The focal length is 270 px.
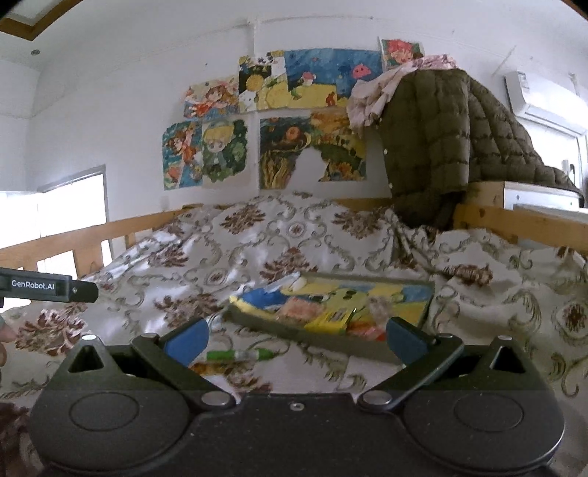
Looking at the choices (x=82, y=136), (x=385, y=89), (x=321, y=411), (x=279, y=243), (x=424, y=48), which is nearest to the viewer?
(x=321, y=411)

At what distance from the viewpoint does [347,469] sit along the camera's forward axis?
0.116 feet

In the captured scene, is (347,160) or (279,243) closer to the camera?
(279,243)

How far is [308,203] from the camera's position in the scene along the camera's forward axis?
3.265ft

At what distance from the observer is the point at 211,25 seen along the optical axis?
1150 millimetres

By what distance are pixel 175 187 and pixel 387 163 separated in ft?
3.570

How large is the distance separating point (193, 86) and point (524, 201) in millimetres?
1592

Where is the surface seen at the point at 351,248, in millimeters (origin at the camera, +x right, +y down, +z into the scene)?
(158, -15, 812)

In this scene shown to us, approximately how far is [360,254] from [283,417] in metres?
0.763

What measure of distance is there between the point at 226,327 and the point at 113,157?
60.35 inches

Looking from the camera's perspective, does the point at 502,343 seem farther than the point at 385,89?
No

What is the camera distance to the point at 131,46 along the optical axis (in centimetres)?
117.2

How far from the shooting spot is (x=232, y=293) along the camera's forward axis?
637mm

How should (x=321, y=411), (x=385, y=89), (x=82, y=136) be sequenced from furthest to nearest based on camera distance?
(x=82, y=136) → (x=385, y=89) → (x=321, y=411)

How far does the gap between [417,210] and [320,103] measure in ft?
2.467

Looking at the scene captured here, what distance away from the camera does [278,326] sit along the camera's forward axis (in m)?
0.448

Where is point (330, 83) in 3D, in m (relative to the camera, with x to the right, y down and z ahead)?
(0.165, -0.867, 1.202)

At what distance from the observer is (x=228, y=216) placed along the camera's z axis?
3.199 feet

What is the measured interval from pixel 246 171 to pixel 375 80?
2.520ft

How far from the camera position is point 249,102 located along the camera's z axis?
125.0 centimetres

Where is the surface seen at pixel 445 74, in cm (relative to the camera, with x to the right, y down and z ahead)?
(55.8, -67.8, 76.8)

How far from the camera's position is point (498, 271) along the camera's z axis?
0.397 metres

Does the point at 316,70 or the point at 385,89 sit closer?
the point at 385,89
